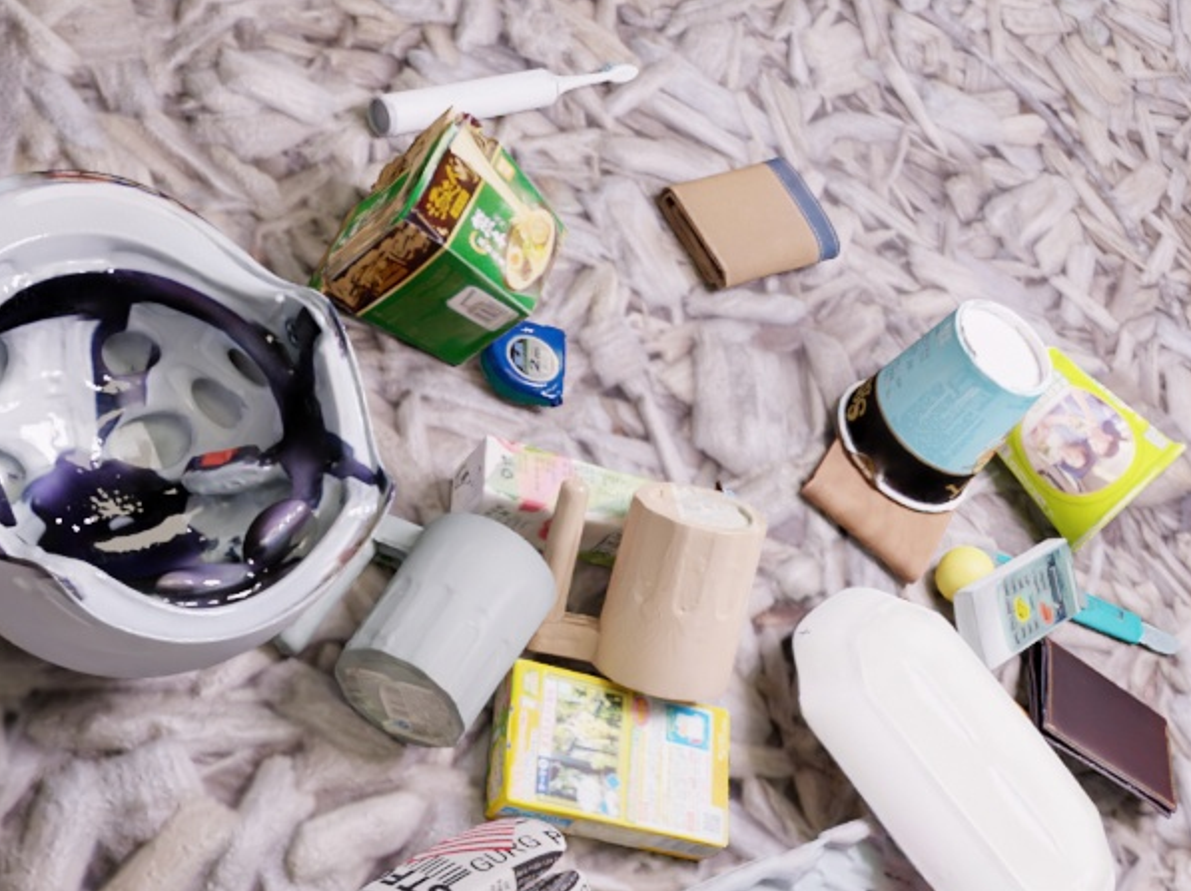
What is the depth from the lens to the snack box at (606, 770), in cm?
103.7
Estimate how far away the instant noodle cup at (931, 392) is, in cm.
123.4
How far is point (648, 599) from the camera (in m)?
1.007
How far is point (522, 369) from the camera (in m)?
1.125
